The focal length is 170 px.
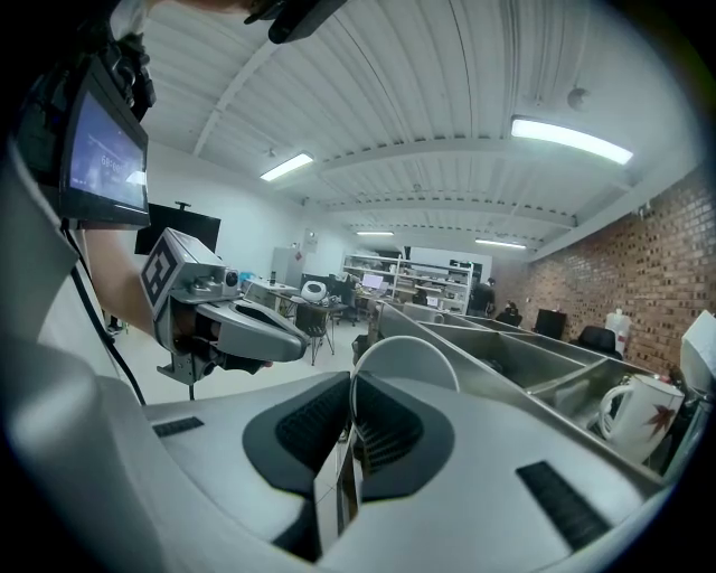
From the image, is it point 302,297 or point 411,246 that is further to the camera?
point 411,246

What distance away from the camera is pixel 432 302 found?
3.037 meters

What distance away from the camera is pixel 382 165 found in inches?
79.48

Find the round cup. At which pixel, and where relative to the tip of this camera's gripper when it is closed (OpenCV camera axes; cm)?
(404,356), offset (4.1, 0.0, 1.1)

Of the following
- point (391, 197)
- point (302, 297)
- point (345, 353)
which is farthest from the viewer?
point (391, 197)

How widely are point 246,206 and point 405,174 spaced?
9.236 ft

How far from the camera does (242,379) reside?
1293 millimetres

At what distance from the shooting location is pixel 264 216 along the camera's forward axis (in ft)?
9.695

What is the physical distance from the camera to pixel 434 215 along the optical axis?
3040mm

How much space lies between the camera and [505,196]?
1845 millimetres

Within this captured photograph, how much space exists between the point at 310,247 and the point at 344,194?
4.717ft

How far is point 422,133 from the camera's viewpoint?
4.424 feet

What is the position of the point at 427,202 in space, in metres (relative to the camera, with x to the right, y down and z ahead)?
(1.207, -1.453, 2.628)

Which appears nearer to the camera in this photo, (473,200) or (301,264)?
(473,200)

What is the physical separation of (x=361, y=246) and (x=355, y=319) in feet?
6.279

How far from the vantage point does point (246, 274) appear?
279.8 cm

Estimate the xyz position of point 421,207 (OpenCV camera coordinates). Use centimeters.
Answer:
(110.1, -136.9, 269.9)

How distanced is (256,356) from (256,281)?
3.109 metres
